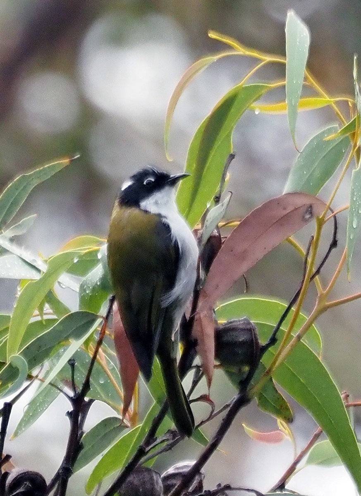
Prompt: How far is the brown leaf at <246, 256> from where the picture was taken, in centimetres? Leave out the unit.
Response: 45

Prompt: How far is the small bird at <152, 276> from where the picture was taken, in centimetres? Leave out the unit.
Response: 56

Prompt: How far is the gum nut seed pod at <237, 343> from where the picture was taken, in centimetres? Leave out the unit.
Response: 44

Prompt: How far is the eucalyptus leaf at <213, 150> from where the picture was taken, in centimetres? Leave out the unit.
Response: 50

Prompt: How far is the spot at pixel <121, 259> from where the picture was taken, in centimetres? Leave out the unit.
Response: 56

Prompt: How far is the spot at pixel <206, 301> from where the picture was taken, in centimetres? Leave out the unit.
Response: 45

